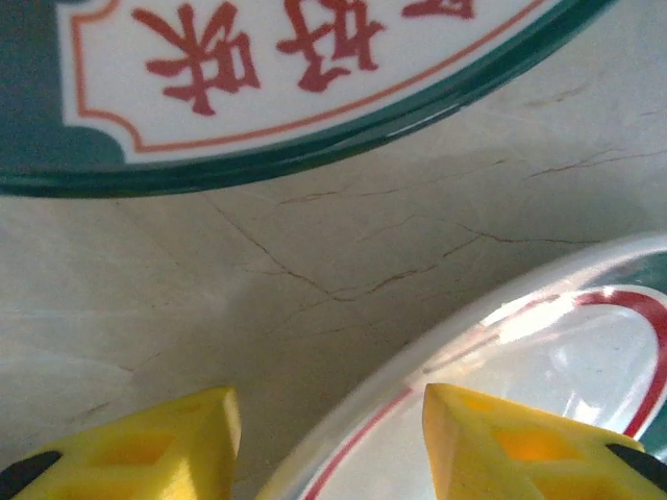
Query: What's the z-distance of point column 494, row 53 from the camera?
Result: 0.054 m from the camera.
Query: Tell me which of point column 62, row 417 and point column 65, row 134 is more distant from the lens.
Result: Point column 62, row 417, I'd say.
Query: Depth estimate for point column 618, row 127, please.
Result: Around 0.086 m.
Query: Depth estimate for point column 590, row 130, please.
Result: It's roughly 0.084 m from the lens.
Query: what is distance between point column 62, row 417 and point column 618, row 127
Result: Around 0.134 m, point to point.
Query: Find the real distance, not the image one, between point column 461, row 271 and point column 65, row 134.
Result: The distance is about 0.081 m.
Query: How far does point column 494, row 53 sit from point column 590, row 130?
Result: Roughly 0.044 m in a straight line.
